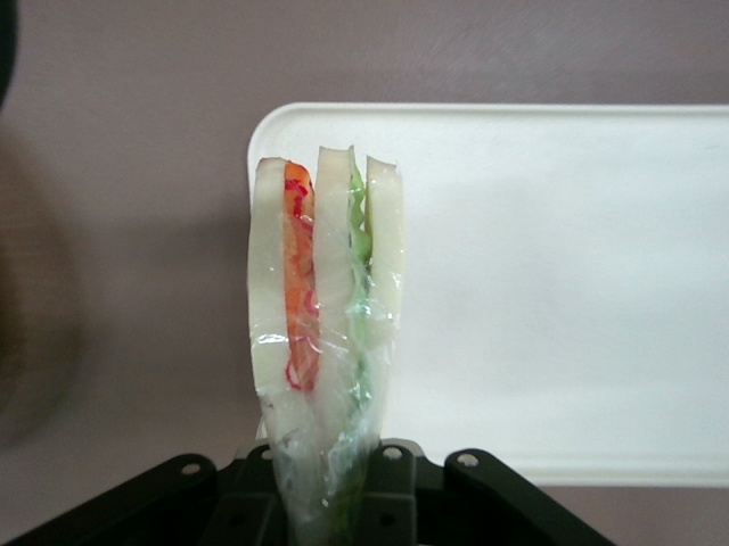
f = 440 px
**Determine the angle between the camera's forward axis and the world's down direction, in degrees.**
16

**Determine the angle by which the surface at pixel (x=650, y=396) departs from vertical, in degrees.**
89

